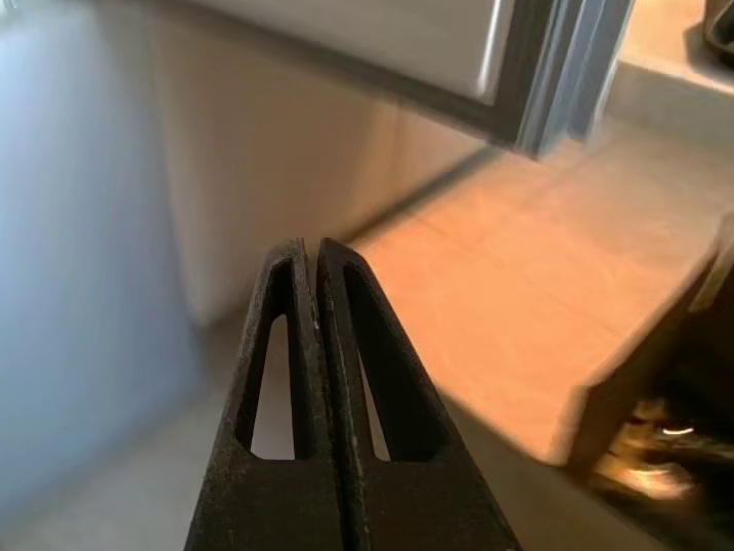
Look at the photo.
depth reading for the surface at (708, 223)	1.7 metres
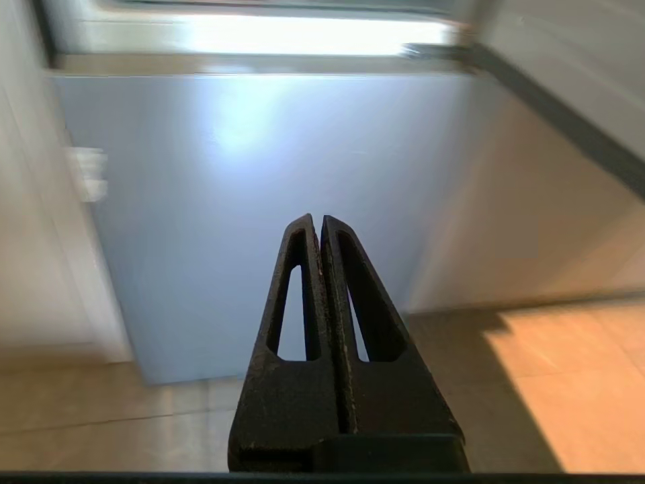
depth reading for the surface at (512, 185)	0.9 metres
